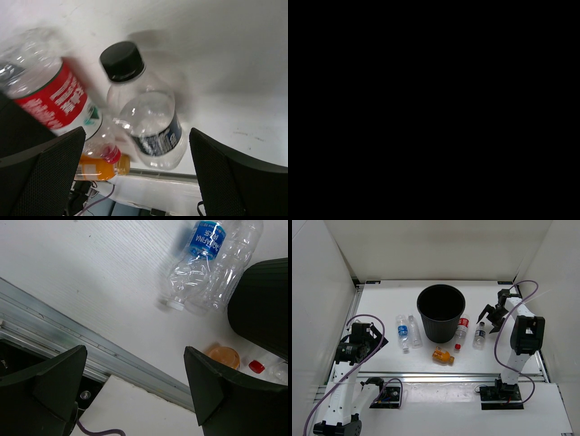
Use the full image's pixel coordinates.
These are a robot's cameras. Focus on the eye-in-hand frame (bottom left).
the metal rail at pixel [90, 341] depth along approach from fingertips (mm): 109
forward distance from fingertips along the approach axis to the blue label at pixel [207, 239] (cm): 20.1
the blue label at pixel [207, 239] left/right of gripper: right
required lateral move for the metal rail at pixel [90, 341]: left
